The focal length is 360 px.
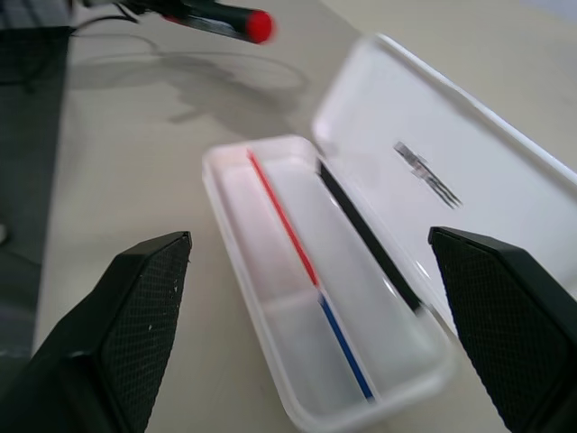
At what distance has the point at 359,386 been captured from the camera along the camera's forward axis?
0.576ft

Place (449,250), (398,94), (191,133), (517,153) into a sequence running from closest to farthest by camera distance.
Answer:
(449,250), (517,153), (398,94), (191,133)

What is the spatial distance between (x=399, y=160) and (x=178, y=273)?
0.19 m

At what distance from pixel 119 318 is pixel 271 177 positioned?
0.23 meters

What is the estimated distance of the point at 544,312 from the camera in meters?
0.06

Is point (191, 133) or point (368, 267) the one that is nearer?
point (368, 267)

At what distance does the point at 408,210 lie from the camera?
0.24 metres

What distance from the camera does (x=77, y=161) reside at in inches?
11.43

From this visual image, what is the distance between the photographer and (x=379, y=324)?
0.20 metres

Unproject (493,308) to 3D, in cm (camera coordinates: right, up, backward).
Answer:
(4.3, -1.9, -7.3)

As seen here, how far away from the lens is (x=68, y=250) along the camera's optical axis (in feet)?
0.76

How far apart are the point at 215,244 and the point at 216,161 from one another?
8.0cm

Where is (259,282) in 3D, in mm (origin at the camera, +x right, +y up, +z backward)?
(-15, -41, -221)

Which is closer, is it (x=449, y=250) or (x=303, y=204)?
(x=449, y=250)

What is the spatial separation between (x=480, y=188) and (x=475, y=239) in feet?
0.44

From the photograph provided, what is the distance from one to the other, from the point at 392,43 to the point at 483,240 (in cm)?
19.8

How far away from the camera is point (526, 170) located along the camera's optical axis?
7.09 inches

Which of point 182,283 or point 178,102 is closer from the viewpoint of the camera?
point 182,283

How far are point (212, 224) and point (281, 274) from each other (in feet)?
0.21

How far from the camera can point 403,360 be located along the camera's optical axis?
0.19 metres

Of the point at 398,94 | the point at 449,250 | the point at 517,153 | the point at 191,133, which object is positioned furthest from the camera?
the point at 191,133

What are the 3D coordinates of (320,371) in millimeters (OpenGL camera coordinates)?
(19, -80, -182)

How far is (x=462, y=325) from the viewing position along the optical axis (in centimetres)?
8.5
